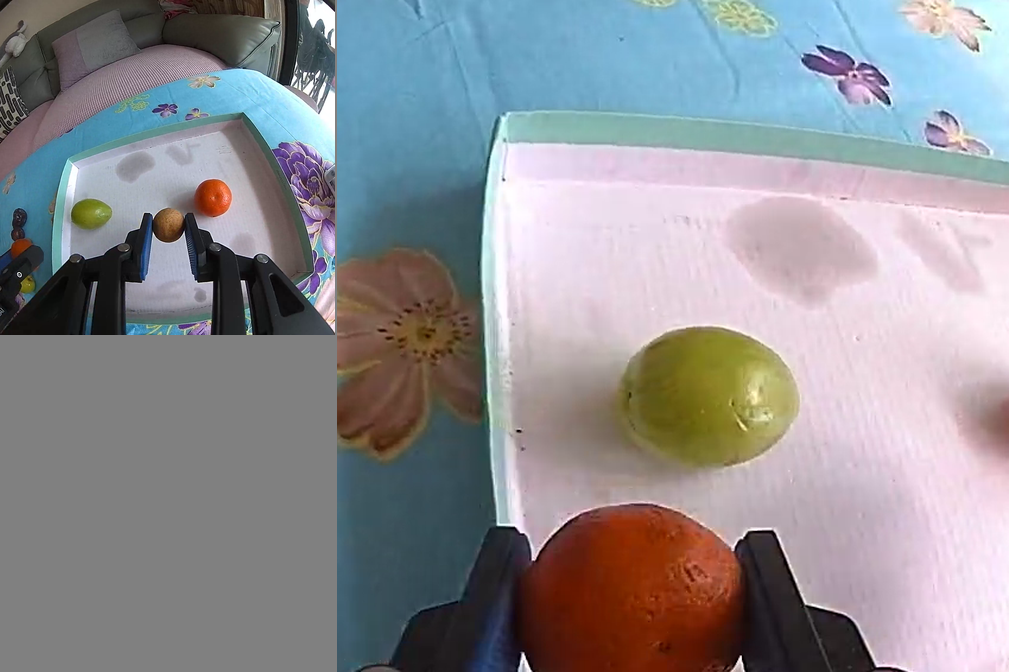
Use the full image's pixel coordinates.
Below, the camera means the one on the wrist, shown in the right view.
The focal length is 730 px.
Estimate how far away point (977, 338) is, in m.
0.26
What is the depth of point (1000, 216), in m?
0.30
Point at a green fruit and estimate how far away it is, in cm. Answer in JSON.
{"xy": [707, 392], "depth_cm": 18.5}
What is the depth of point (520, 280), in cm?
23.4
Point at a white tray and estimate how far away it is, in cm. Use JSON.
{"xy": [850, 151], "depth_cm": 26.6}
